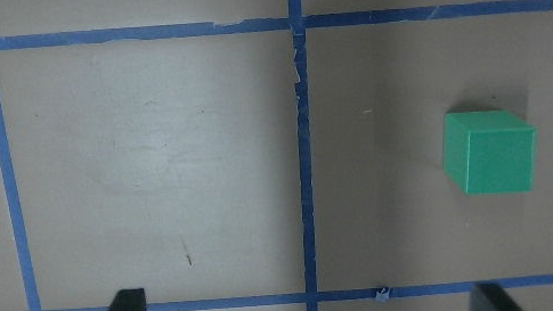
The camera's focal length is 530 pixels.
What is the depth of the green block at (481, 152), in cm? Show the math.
Physical span ≈ 6.3 cm
Edges: (445, 152), (534, 152)
Span in the image = 534 - 445 = 89 px
Depth = focal length × physical span / span in the image = 530 × 6.3 / 89 = 37.5 cm
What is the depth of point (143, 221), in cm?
44.0
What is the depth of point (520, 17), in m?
0.401
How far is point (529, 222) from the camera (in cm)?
44.5
